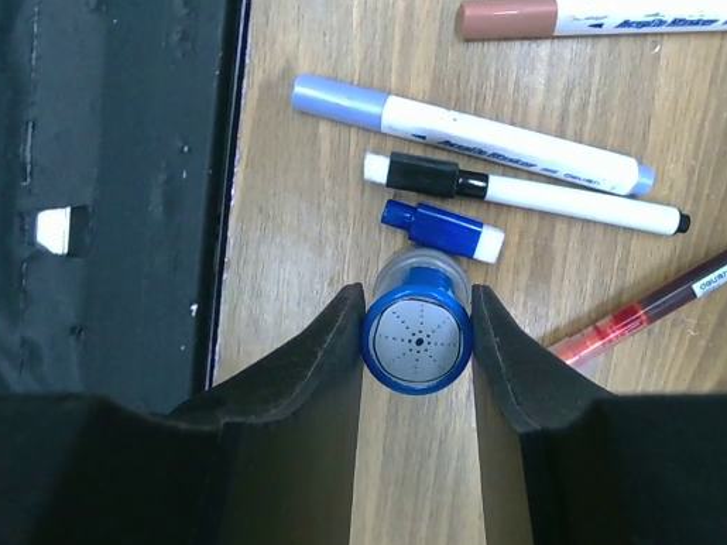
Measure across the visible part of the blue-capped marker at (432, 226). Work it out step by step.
True span: about 4.1 cm
Edges: (383, 211), (500, 248)
Apparent span = sqrt((500 - 383)^2 + (248 - 211)^2) = 123 px
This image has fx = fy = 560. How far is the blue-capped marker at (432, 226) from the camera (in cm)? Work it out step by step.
Depth = focal length * true span / apparent span = 560 * 4.1 / 123 = 18.7 cm
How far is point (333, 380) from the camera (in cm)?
8.6
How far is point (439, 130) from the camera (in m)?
0.18
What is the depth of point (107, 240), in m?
0.19
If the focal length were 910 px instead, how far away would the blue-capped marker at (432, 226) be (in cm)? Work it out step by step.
Depth = focal length * true span / apparent span = 910 * 4.1 / 123 = 30.3 cm
